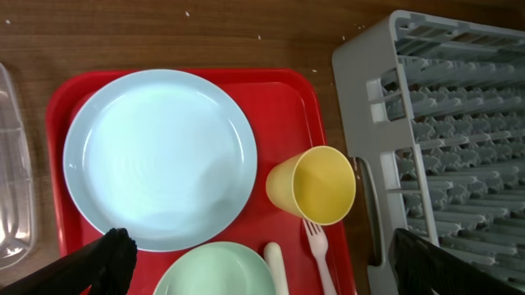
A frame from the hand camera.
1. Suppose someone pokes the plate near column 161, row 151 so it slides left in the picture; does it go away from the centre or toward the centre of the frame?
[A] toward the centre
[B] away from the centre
[B]
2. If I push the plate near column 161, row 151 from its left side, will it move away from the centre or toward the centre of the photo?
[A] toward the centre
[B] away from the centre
[A]
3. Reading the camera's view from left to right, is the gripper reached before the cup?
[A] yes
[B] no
[A]
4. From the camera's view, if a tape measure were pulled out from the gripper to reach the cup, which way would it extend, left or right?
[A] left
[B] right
[B]
